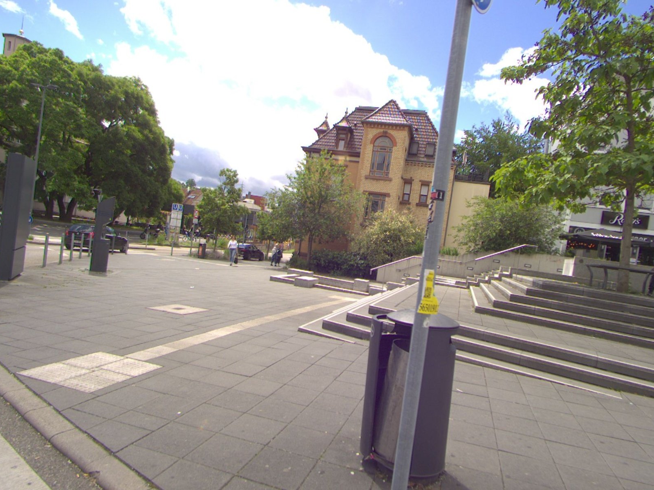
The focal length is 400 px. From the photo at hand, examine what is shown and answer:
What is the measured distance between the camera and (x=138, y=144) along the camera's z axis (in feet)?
136

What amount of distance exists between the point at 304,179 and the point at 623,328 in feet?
66.6

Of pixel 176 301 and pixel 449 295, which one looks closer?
pixel 176 301

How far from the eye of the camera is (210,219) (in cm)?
2919

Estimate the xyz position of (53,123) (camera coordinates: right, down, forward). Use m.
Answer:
(-22.96, -9.86, 34.83)

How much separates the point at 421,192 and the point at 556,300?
22141 millimetres

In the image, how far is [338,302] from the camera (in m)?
11.8

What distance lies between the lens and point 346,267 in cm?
2478

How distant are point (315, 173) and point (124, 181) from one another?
3040 centimetres

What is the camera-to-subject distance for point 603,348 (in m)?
6.04

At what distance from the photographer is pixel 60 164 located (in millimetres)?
36124

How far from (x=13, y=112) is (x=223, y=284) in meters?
32.3

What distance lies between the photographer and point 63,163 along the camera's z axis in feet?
119

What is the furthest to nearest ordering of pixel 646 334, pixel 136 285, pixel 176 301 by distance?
pixel 136 285 → pixel 176 301 → pixel 646 334

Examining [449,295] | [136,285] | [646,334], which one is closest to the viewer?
[646,334]

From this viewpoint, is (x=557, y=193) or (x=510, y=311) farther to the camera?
(x=557, y=193)

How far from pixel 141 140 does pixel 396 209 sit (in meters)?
28.3

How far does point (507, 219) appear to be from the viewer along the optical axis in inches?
858

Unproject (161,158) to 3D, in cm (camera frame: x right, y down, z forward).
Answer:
(-1856, -937, 4617)

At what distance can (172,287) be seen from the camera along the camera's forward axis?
426 inches

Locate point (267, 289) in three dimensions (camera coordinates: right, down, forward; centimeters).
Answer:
(-194, 141, 1328)

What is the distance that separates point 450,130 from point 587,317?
6.99 m

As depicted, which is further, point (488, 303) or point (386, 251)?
point (386, 251)
